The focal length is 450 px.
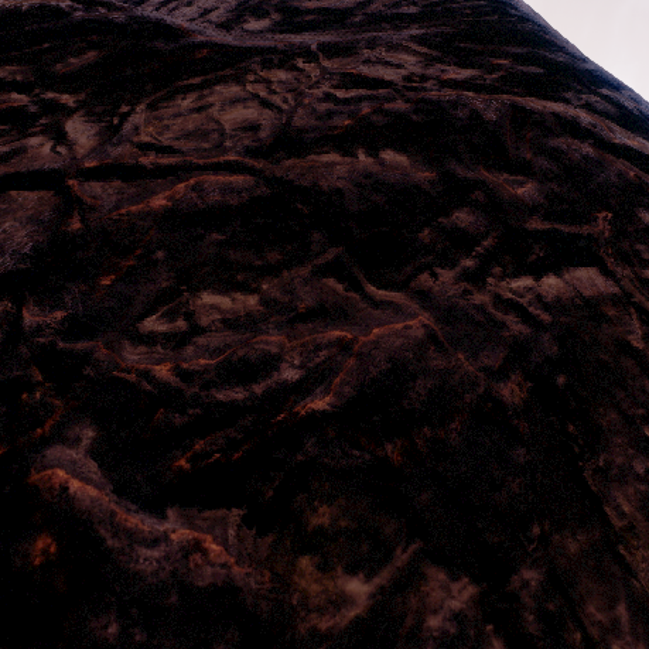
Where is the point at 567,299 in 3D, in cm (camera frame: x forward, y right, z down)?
(128, 70, -8)

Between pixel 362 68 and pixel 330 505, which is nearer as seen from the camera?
pixel 330 505

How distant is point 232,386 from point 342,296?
1.25 feet

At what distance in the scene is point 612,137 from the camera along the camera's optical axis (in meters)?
1.97

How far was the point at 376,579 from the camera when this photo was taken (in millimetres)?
750

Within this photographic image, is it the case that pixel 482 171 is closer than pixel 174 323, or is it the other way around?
pixel 174 323

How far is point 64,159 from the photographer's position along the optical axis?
150 cm

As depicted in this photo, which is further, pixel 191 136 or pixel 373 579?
pixel 191 136

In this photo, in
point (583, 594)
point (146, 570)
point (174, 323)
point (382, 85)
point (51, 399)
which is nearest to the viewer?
point (146, 570)

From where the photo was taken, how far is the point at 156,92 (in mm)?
1876

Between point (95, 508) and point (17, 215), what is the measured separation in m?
0.94

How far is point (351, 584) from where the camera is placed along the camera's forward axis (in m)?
0.74

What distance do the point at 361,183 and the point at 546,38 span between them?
2.95m

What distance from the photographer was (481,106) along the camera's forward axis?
6.30 ft

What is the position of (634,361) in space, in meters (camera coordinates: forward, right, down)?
(1.20, 0.84, 0.10)

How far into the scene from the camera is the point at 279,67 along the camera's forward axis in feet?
7.29

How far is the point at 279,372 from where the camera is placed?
38.5 inches

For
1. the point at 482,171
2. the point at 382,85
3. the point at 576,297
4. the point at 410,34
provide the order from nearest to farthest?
the point at 576,297
the point at 482,171
the point at 382,85
the point at 410,34

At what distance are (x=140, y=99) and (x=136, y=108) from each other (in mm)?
91

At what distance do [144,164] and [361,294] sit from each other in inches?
34.4

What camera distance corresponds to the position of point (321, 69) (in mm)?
2201

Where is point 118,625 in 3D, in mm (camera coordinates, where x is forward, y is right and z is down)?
(653, -284, 414)

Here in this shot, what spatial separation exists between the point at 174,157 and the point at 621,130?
2.02 metres
